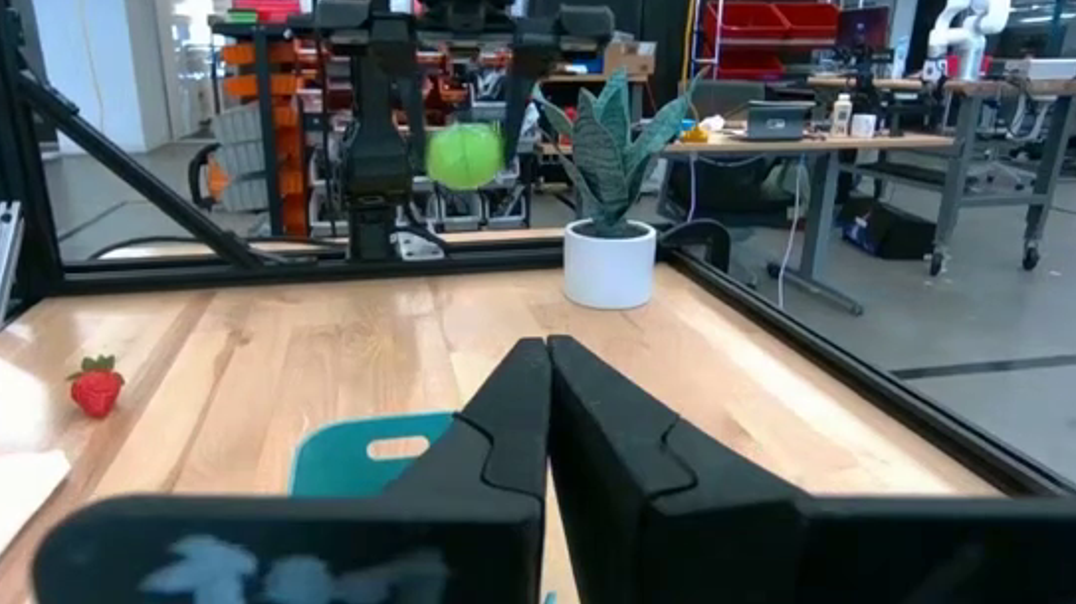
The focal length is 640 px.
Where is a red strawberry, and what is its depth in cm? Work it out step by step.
Location: (96, 381)
Endpoints: (97, 357), (97, 416)
Size in the image = 416 − 357 = 59 px
True size ≈ 4.4 cm
Distance from the camera = focal length × true size ÷ size in the image = 640 × 4.4 ÷ 59 = 47.7 cm
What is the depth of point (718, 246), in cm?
80.8
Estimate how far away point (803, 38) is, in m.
4.594
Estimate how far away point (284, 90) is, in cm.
250.9
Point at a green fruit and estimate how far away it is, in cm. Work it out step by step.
Location: (466, 147)
Endpoints: (427, 156), (502, 156)
Size in the image = 502 − 427 = 75 px
True size ≈ 4.8 cm
Distance from the camera = focal length × true size ÷ size in the image = 640 × 4.8 ÷ 75 = 41.0 cm
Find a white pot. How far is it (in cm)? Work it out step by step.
Location: (607, 262)
Endpoints: (565, 264), (652, 264)
Size in the image = 652 − 565 = 87 px
True size ≈ 8.9 cm
Distance from the camera = focal length × true size ÷ size in the image = 640 × 8.9 ÷ 87 = 65.5 cm
